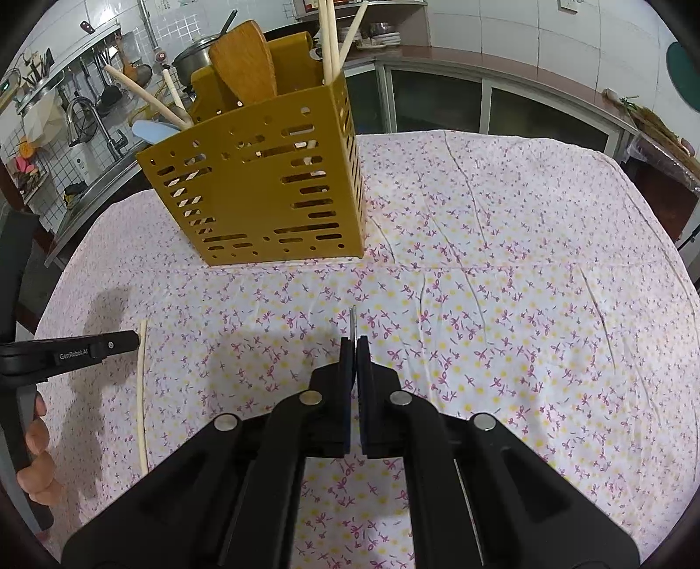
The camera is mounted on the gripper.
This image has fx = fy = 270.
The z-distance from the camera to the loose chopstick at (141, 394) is 6.3 in.
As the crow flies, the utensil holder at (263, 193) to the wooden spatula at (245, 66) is 4.2 in.
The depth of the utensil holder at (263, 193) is 6.6 in.
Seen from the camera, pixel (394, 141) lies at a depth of 12.1 in.
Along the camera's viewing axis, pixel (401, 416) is 2.8 in out.
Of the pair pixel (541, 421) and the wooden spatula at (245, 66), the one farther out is the wooden spatula at (245, 66).
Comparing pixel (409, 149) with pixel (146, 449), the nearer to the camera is pixel (146, 449).
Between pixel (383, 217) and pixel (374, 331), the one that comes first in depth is pixel (374, 331).
